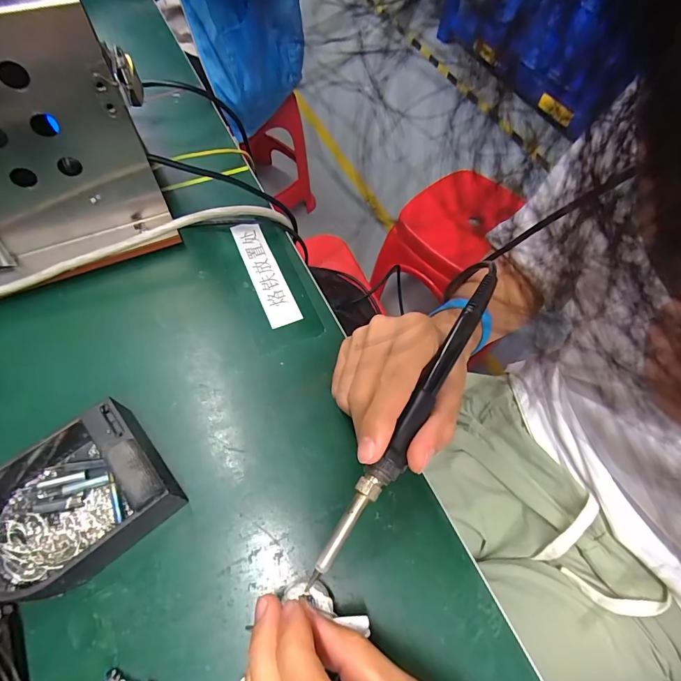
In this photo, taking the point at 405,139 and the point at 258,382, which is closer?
the point at 258,382

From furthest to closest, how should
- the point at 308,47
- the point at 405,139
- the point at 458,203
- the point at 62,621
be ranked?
1. the point at 405,139
2. the point at 308,47
3. the point at 458,203
4. the point at 62,621

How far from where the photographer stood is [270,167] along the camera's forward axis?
1.51 m

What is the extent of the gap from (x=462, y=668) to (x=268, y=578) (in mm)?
113

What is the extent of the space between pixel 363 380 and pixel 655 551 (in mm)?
311

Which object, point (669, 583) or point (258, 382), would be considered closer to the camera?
point (258, 382)

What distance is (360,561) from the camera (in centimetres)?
23.7

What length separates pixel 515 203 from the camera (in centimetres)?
81.9

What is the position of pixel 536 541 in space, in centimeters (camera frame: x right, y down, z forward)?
(19.3, 19.8, 39.4)

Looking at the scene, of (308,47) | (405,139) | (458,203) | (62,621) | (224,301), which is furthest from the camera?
(405,139)

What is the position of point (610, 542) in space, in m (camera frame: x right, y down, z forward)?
(0.252, 0.188, 0.373)

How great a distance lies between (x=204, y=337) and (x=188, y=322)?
2.0 cm

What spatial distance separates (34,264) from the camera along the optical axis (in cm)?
32.3

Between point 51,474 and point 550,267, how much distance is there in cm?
42.3

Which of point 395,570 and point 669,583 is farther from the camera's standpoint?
point 669,583

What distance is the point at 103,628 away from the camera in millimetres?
216

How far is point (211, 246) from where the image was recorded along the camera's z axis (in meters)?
0.35

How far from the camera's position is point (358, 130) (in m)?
1.25

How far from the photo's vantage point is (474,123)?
1.31m

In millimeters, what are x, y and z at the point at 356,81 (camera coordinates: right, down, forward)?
(44, -721, 1114)

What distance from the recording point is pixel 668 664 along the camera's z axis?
34.5 cm

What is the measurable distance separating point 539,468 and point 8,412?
46.4 cm

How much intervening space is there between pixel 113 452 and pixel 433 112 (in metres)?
1.37
